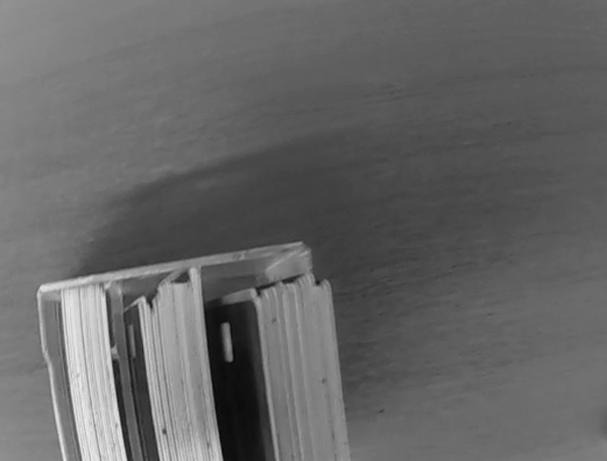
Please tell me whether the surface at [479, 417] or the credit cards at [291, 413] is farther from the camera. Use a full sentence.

Of the surface at [479, 417] and the credit cards at [291, 413], the camera is farther from the surface at [479, 417].

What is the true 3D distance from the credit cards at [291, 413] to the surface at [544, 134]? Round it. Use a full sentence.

Taking depth into account, the credit cards at [291, 413] and the surface at [544, 134] are 7 in apart.

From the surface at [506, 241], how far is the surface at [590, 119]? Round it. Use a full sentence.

A string stretched from the surface at [506, 241] to the surface at [590, 119] would measure 3 in.

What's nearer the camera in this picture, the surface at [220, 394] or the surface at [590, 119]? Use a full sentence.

For the surface at [220, 394] versus the surface at [590, 119], closer to the camera is the surface at [220, 394].

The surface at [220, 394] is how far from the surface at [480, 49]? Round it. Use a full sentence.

The direct distance between the surface at [480, 49] and the surface at [220, 394] works out to 7 in.

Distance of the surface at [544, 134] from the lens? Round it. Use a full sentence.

From the viewpoint of this photo, the surface at [544, 134] is 8 in away.

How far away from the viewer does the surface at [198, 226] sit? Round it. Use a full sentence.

From where the picture was taken, the surface at [198, 226] is about 8 in away.

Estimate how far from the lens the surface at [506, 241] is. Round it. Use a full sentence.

In camera coordinates, the surface at [506, 241] has a depth of 8 in.

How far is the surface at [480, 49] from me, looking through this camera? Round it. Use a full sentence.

The estimated depth of the surface at [480, 49] from the camera is 8 in.

